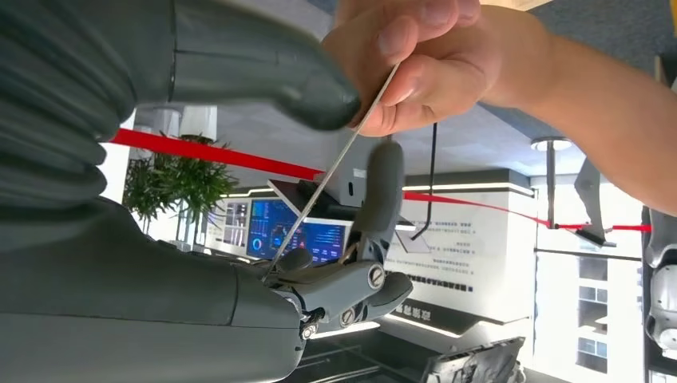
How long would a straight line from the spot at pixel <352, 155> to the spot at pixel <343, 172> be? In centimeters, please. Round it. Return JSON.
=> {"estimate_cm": 7}
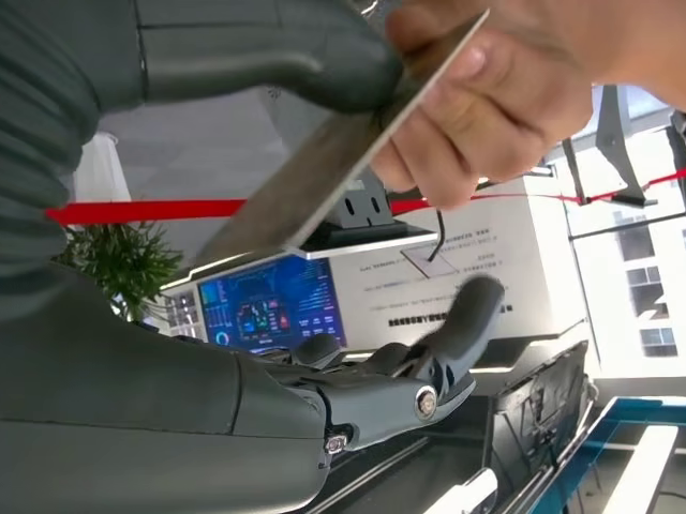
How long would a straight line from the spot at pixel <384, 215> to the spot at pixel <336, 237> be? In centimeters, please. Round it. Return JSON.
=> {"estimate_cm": 16}
